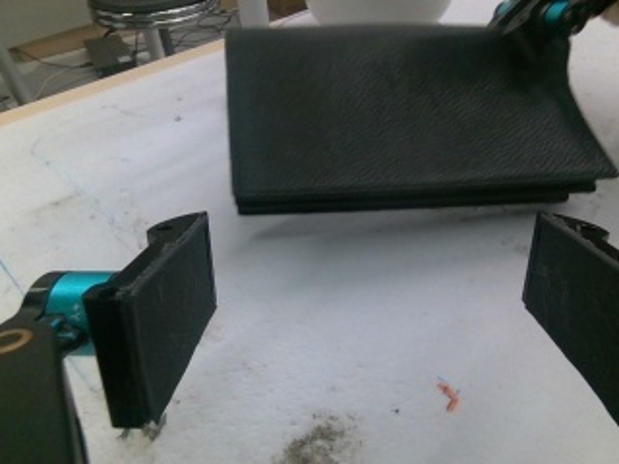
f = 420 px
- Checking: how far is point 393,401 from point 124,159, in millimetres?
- 235 mm
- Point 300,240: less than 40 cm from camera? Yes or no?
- Yes
